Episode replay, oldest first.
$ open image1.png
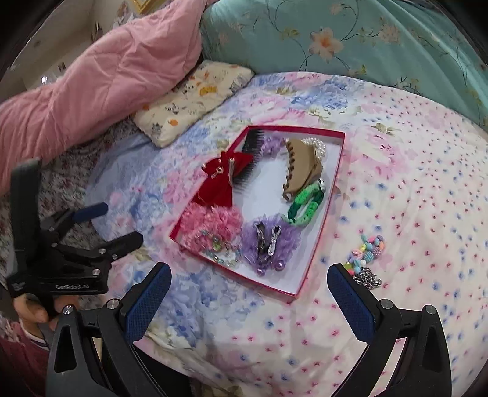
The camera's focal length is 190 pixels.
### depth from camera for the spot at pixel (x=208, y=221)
26 centimeters.

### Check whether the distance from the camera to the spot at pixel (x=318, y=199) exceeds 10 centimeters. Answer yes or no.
Yes.

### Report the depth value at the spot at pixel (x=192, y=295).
25 centimeters.

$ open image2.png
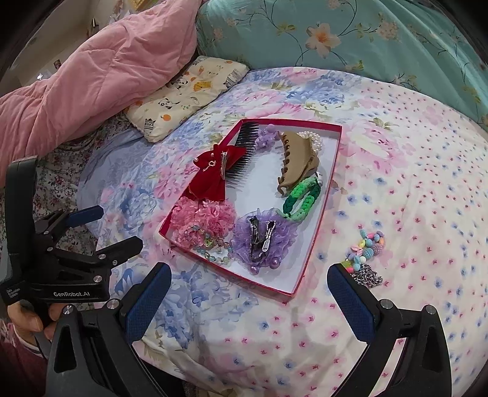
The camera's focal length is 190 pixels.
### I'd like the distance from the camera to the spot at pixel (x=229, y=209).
26 centimeters.

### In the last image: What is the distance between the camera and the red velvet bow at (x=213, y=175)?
27 centimeters.

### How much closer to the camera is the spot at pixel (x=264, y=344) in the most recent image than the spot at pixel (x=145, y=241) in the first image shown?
17 centimeters.

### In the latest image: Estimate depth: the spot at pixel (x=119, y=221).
33 centimeters.

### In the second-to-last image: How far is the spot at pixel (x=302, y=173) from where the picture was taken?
26 centimeters.

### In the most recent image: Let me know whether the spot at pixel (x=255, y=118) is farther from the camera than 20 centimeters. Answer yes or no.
Yes.

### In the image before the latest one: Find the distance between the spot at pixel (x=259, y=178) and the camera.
33 centimeters.

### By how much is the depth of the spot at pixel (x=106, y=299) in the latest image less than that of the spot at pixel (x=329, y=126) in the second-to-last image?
25 centimeters.

